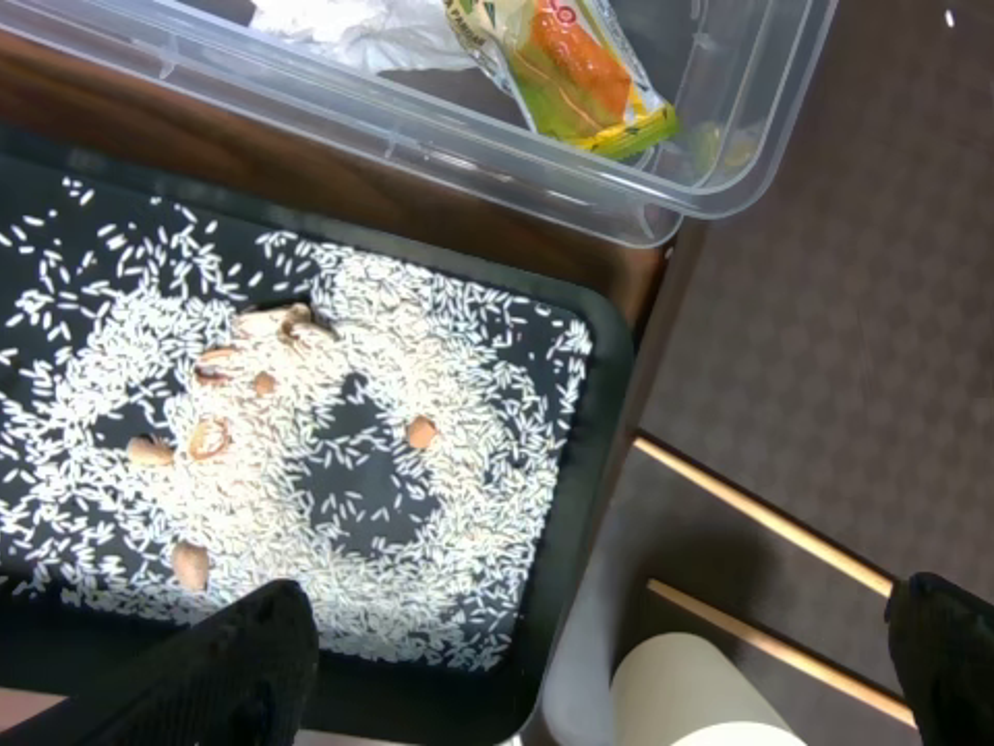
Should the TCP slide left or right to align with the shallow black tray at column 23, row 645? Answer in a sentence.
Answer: The side of the gripper that the shallow black tray at column 23, row 645 is on is the left.
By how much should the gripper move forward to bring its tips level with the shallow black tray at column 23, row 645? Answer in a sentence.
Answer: The shallow black tray at column 23, row 645 lies ahead of the gripper tips, along the gripper axis, by 4.4 in.
